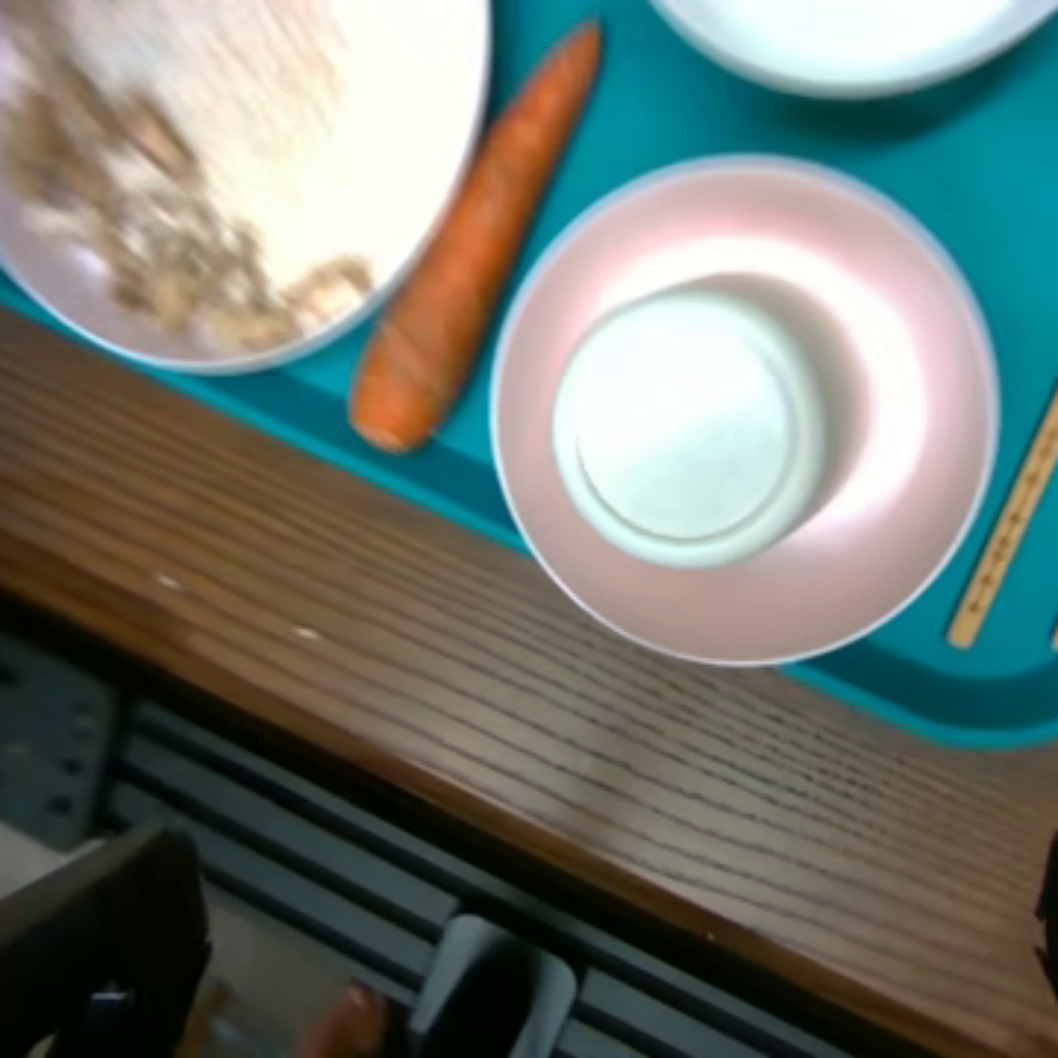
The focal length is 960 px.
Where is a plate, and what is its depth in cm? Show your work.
Location: (765, 221)
Endpoints: (492, 409), (997, 409)
Span in the image = 997 − 492 = 505 px
Actual span ≈ 12.0 cm
Depth = focal length × actual span / span in the image = 960 × 12.0 / 505 = 22.8 cm
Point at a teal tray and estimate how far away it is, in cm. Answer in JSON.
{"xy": [1015, 151], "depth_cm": 24.5}
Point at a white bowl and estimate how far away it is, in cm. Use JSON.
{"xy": [839, 48], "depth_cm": 21.4}
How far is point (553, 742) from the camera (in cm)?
30.6
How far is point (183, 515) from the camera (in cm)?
32.4
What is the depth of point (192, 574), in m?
0.327
